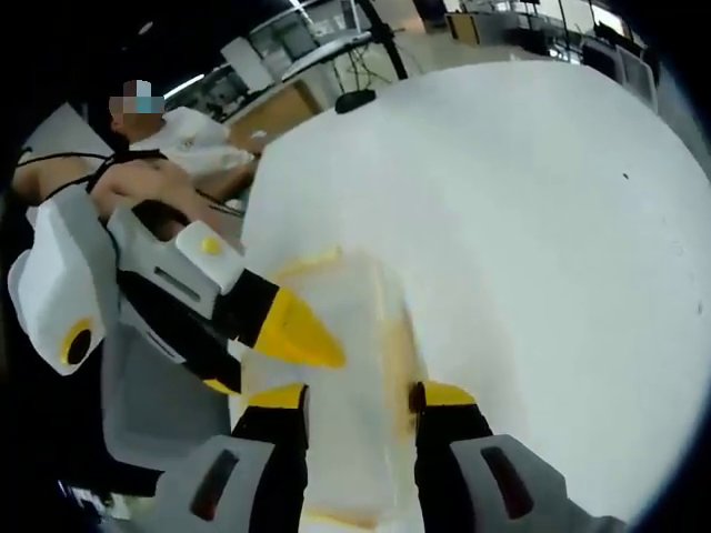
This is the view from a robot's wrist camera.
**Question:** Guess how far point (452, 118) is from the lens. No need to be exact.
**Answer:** ~29 centimeters.

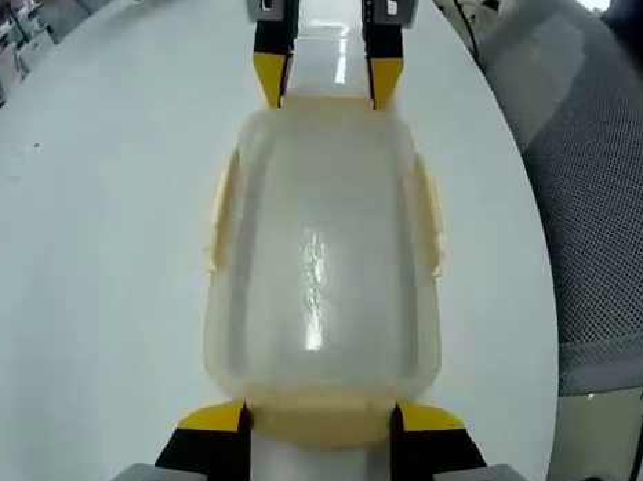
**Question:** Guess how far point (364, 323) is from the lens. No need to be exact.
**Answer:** ~13 centimeters.

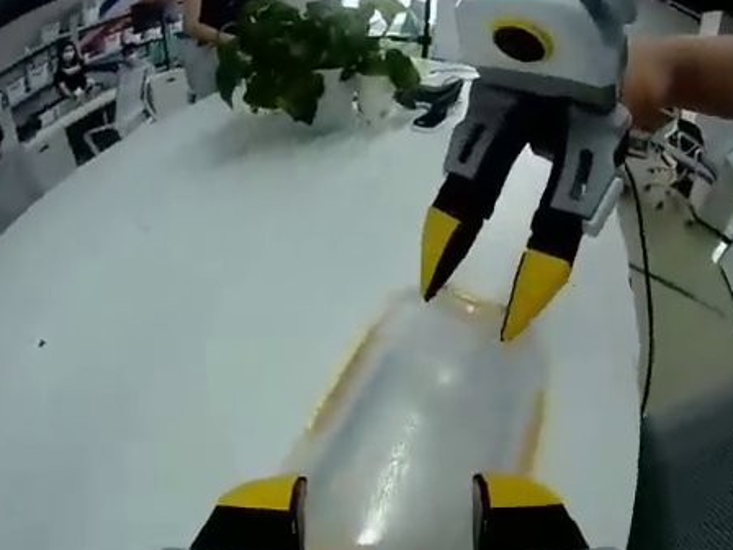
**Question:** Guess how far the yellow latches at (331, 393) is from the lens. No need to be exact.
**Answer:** ~24 centimeters.

